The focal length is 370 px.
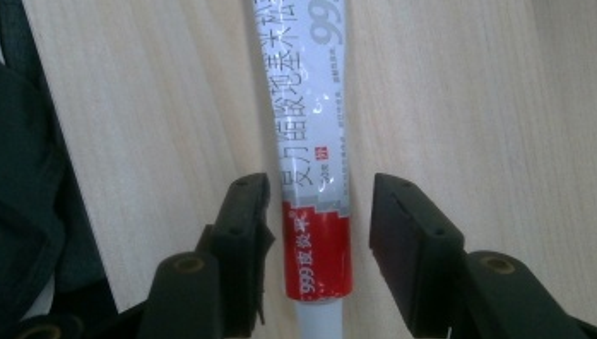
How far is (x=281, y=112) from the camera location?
108mm

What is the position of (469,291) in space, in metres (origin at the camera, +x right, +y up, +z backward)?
(0.029, -0.021, -0.064)

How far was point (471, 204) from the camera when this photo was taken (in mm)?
129

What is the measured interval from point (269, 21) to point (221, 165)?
47mm

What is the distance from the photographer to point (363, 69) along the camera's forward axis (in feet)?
0.402

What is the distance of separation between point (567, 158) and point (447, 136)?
0.140 ft

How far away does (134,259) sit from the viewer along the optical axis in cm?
12.4

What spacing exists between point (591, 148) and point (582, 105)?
0.049 ft

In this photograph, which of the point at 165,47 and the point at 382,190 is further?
the point at 165,47

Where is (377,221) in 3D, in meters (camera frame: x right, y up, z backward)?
(0.020, -0.013, -0.096)

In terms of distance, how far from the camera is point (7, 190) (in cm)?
20.4

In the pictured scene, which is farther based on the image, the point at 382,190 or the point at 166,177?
the point at 166,177

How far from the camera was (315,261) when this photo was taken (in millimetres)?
111

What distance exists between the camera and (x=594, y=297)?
13.5 centimetres

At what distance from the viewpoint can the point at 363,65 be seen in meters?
0.122
